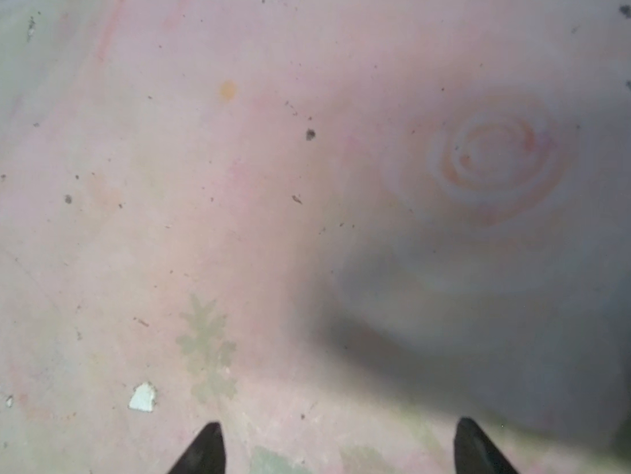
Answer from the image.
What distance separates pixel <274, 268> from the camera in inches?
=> about 5.2 inches
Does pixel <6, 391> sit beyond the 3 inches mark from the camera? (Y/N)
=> Y
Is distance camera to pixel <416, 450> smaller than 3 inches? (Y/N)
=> N
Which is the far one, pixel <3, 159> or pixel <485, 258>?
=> pixel <3, 159>
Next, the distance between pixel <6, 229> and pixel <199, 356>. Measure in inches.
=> about 3.6 inches
